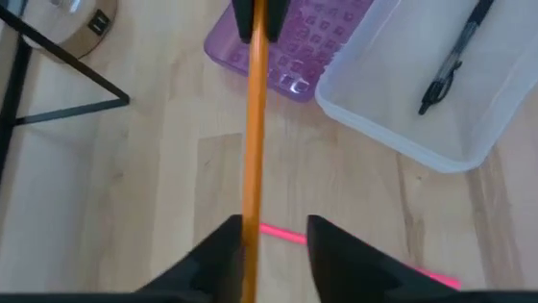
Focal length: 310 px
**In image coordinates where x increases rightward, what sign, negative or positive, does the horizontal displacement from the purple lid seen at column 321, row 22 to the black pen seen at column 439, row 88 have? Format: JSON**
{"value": "positive"}

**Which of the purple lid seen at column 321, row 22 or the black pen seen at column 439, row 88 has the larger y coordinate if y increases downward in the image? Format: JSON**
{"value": "the black pen"}

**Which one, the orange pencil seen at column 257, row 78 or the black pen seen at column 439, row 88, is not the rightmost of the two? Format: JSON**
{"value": "the orange pencil"}

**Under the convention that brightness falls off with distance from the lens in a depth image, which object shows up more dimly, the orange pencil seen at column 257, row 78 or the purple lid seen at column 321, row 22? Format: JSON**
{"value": "the purple lid"}

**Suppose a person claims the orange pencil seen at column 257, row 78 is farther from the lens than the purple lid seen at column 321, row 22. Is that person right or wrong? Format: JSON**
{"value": "wrong"}

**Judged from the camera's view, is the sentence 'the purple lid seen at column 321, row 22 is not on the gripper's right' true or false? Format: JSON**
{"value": "false"}

